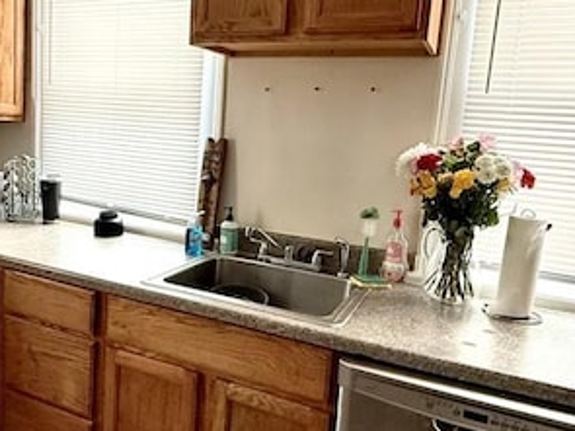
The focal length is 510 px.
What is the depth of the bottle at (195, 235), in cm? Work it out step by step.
Edges: (198, 210), (198, 258)
Physical size ≈ 18.7 cm
Size in pixels = 258 - 210 = 48 px
Depth = focal length × physical size / size in pixels = 510 × 18.7 / 48 = 198.7 cm
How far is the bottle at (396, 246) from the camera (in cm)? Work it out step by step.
Edges: (402, 210), (393, 284)
Physical size ≈ 26.0 cm
Size in pixels = √((402 - 393)² + (284 - 210)²) = 75 px
Depth = focal length × physical size / size in pixels = 510 × 26.0 / 75 = 176.8 cm
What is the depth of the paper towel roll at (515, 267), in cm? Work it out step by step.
Edges: (530, 215), (509, 320)
Physical size ≈ 31.2 cm
Size in pixels = √((530 - 509)² + (320 - 215)²) = 107 px
Depth = focal length × physical size / size in pixels = 510 × 31.2 / 107 = 148.7 cm
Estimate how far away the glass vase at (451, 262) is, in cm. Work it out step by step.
Edges: (448, 229), (447, 303)
Physical size ≈ 23.2 cm
Size in pixels = √((448 - 447)² + (303 - 229)²) = 74 px
Depth = focal length × physical size / size in pixels = 510 × 23.2 / 74 = 159.9 cm
